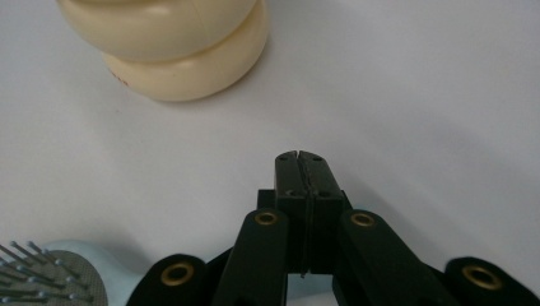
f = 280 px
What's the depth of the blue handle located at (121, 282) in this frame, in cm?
10.0 cm.
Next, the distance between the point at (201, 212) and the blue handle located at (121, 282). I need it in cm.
4.7 cm.
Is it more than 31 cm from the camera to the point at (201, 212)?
No.
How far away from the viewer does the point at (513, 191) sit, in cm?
13.0 cm.
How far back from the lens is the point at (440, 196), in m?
0.132 m.
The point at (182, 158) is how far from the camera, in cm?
15.3 cm.
